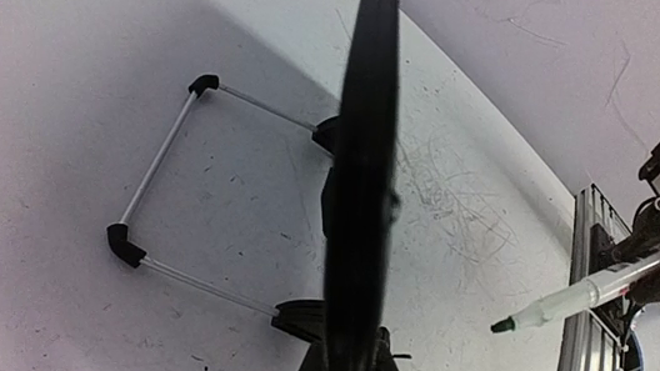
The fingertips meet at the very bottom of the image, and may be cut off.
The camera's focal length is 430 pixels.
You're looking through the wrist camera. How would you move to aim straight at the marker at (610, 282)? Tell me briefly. Just 7.6 centimeters right and 0.3 centimeters up.
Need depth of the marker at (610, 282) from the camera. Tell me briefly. 10.5 centimeters.
